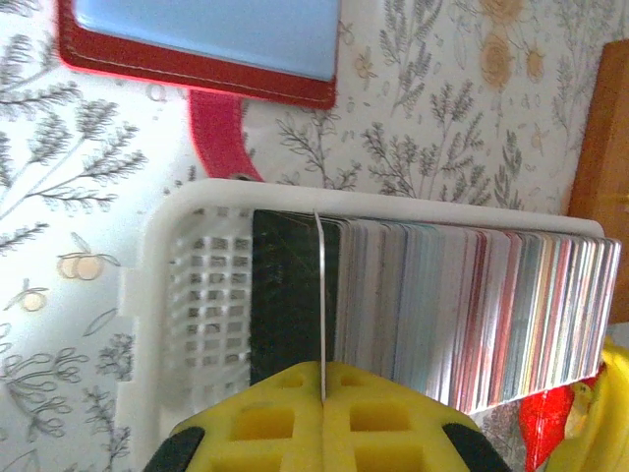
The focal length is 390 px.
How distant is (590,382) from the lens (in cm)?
30.3

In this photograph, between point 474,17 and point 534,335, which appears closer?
point 534,335

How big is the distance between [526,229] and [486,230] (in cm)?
5.2

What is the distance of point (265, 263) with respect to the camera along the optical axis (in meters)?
0.155

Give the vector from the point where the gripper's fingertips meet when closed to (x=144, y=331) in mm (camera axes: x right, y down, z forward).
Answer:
(-55, -6, 25)

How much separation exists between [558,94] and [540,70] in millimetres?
28

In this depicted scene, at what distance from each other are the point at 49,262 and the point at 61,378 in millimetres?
44

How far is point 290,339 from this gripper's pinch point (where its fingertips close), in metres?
0.047

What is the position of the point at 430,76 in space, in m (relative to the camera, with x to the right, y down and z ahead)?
(0.061, -0.085, 0.204)

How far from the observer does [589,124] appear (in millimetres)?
281

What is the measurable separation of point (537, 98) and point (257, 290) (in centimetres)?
22.3

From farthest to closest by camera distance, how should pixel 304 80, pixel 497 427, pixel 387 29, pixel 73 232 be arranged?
1. pixel 497 427
2. pixel 387 29
3. pixel 304 80
4. pixel 73 232

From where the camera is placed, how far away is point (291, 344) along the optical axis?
0.453 ft

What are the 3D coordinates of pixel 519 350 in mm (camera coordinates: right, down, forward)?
(99, 56, 187)

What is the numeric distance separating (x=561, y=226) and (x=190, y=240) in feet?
0.657

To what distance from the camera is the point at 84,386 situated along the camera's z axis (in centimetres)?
14.5

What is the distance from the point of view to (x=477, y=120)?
227mm

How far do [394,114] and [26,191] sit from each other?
16.1 centimetres

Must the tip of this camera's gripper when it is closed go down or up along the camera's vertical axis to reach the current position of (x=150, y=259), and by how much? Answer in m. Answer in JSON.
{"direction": "up", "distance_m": 0.029}

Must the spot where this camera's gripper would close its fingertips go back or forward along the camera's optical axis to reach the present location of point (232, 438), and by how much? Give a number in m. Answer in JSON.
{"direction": "back", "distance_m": 0.031}

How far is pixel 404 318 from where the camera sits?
14.2cm

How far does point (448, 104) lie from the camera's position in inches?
8.41

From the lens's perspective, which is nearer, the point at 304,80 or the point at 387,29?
the point at 304,80

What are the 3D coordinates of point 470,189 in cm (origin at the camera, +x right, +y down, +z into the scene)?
(9.3, -2.8, 23.3)

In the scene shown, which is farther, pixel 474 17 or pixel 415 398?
pixel 474 17

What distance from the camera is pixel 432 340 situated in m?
0.153

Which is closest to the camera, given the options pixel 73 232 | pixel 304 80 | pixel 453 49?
pixel 73 232
